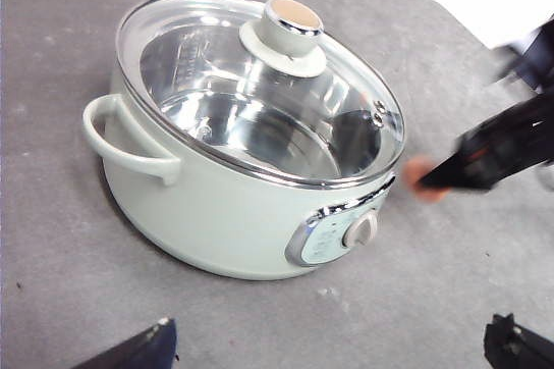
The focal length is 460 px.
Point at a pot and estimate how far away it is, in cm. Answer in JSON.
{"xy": [244, 167], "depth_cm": 30.2}
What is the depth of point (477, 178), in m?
0.477
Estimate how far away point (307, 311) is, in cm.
42.1
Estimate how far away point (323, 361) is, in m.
0.395
